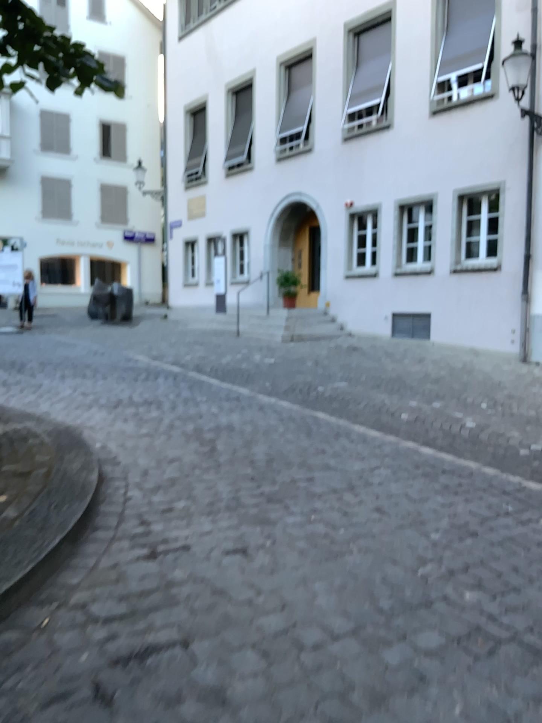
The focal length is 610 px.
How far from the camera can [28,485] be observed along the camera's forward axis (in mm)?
3396

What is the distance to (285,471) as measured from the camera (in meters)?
4.39

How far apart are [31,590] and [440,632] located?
5.32 feet

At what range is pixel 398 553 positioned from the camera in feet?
10.2

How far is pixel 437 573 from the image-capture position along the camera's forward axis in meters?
2.93

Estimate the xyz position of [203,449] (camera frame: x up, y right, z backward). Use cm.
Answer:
(-75, -53, -478)

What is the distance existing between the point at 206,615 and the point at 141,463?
2.05 m

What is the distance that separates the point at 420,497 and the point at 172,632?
236 centimetres

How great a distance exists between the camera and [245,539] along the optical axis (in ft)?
10.2

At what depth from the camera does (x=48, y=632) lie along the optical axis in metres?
2.13

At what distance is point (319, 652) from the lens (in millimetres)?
2172

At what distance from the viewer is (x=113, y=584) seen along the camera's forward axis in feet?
8.21

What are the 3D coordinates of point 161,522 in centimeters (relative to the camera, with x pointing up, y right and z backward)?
(-91, -58, -325)

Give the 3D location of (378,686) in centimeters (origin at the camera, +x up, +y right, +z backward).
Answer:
(-111, 36, -201)

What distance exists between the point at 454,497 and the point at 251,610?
2.23 m

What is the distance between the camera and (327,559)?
297 centimetres
